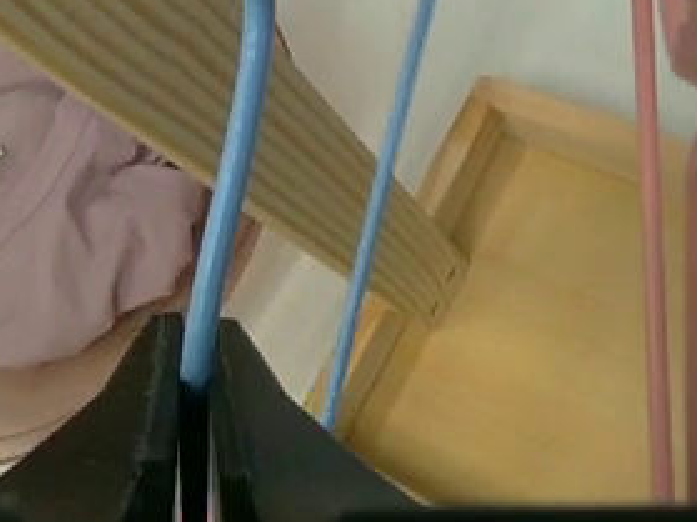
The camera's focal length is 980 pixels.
Question: Tell me the distance from the viewpoint to the surface at [56, 203].
Answer: About 59.8 cm.

Question: What's the camera's distance to the surface at [448, 76]?
Answer: About 62.1 cm.

Question: What depth would a depth sensor at the camera report for the surface at [533, 243]?
Answer: About 57.1 cm.

